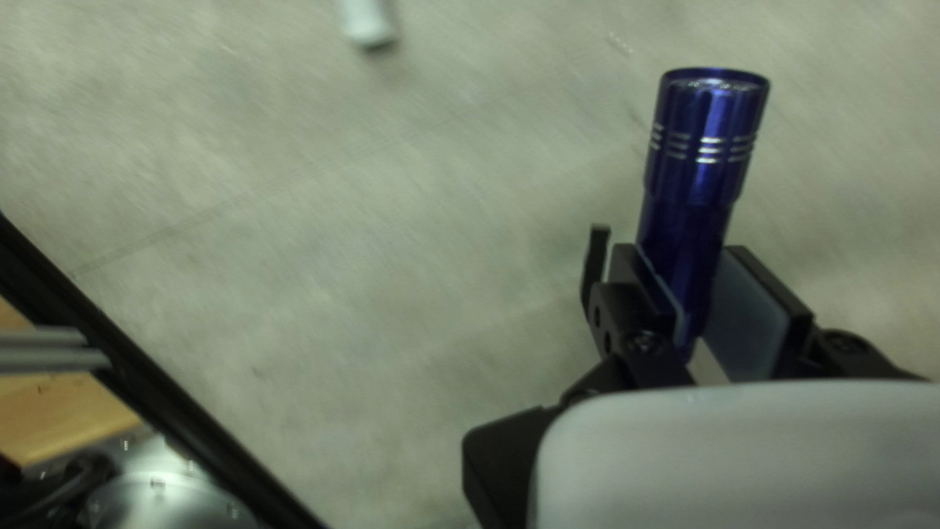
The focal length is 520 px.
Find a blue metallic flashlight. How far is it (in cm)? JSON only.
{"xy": [710, 103], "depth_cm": 11.5}
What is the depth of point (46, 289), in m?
0.275
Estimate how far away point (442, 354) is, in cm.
32.3
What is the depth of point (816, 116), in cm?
24.4
